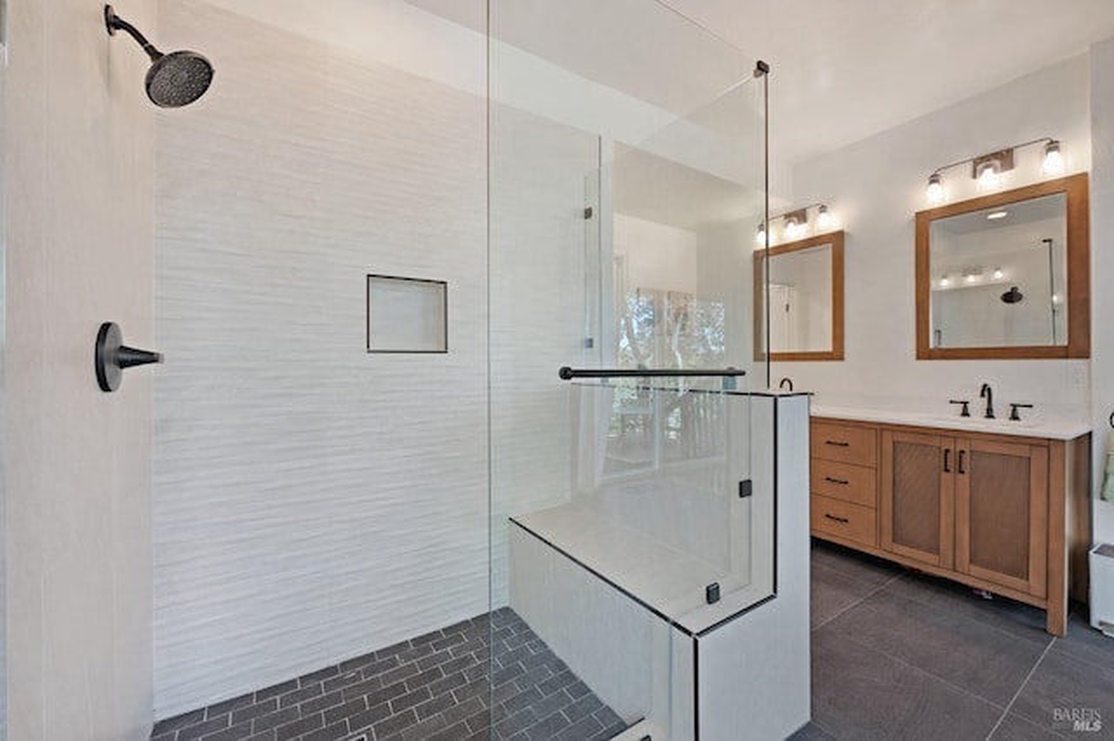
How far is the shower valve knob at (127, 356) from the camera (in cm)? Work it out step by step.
Edge pixels: (111, 321), (111, 393)
Physical size ≈ 16.1 cm
Size in pixels = 393 − 321 = 72 px
Focal length ≈ 440 px
Distance = focal length × physical size ÷ size in pixels = 440 × 16.1 ÷ 72 = 98.4 cm
